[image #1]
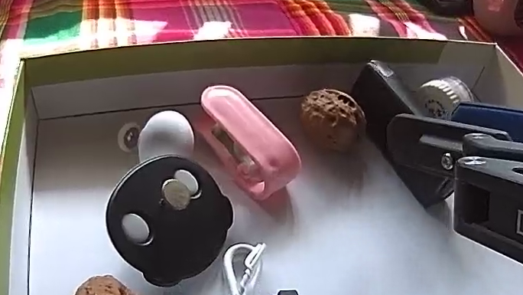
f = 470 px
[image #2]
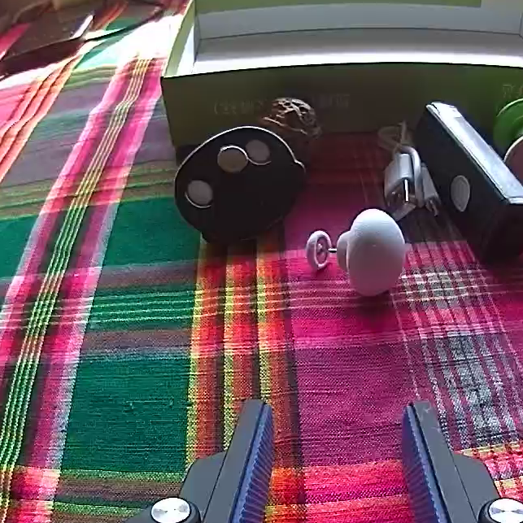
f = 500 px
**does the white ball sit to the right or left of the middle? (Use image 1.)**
left

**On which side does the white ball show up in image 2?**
right

